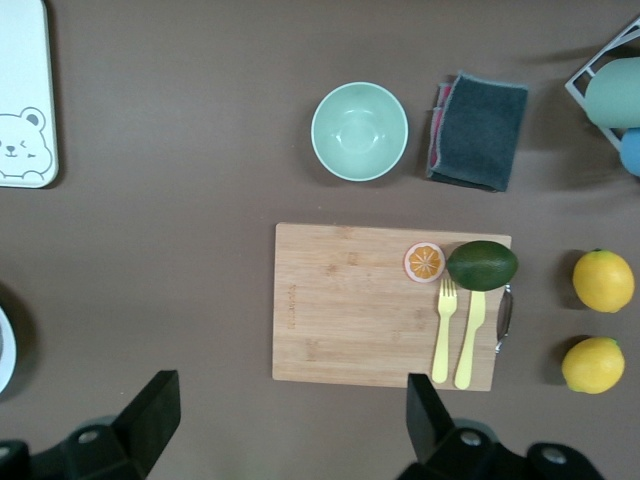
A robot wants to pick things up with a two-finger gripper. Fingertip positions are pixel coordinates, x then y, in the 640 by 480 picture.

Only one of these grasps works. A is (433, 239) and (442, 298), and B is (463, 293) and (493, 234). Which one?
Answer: B

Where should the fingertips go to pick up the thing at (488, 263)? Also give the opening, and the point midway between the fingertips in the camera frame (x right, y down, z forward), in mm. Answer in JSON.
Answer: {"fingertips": [[475, 233], [482, 293]], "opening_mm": 84, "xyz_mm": [210, 29, 516]}

